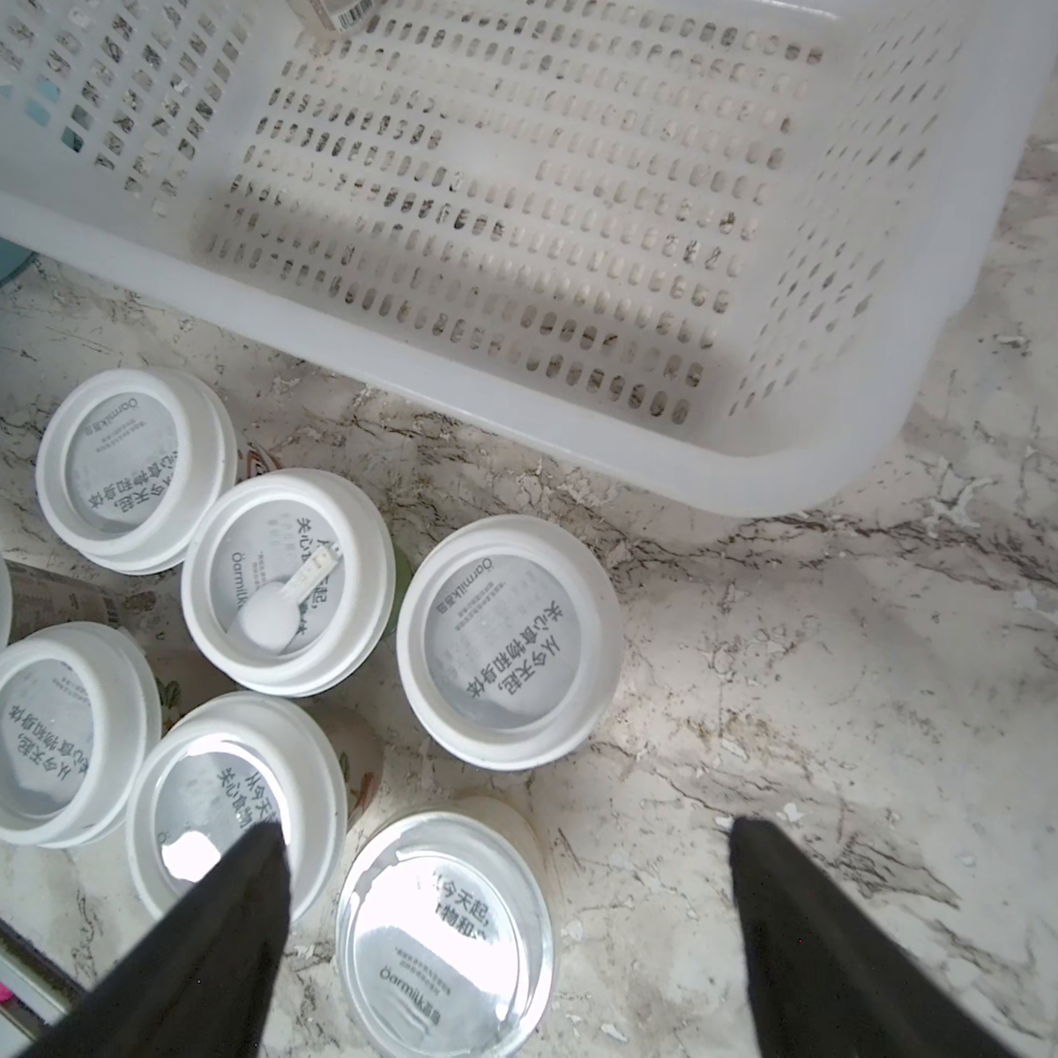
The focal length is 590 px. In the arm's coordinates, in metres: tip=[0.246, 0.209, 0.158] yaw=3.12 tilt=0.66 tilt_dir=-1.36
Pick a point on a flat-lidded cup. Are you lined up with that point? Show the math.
Flat-lidded cup: at (443, 935)
Spot straight below the gripper: (546, 766)
Offset right in the picture: about -0.034 m
Offset up in the picture: about -0.051 m
Picture right, in the arm's axes = (cos(yaw), sin(yaw)) = (cos(3.12), sin(3.12)) = (-1.000, 0.022)
Picture up, in the arm's axes = (-sin(yaw), cos(yaw)) = (-0.022, -1.000)
Move = offset right * picture right + offset up * picture up = -0.034 * (-1.000, 0.022) + (-0.051) * (-0.022, -1.000) = (0.035, 0.050) m
Goal = tip + move = (0.246, 0.209) + (0.035, 0.050) = (0.281, 0.259) m
Length of the move = sqrt(0.035^2 + 0.050^2) = 0.061 m
Lined up (within 0.02 m)? 0.061 >= 0.02, so no
